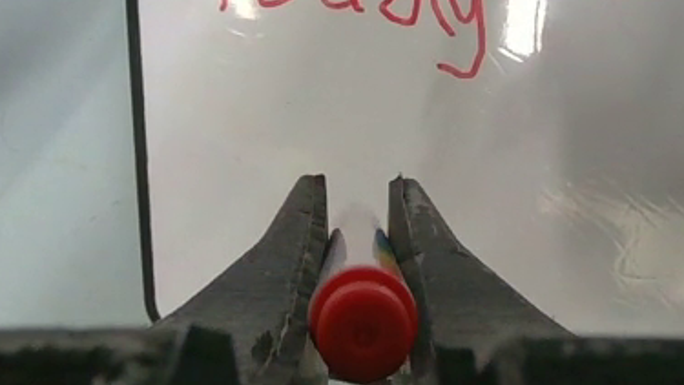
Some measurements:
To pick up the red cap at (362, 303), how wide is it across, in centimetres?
1.1 cm

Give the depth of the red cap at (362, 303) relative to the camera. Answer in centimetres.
8.4 cm

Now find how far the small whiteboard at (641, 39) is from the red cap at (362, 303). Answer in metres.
0.202 m

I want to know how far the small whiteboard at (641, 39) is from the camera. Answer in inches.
10.2 in

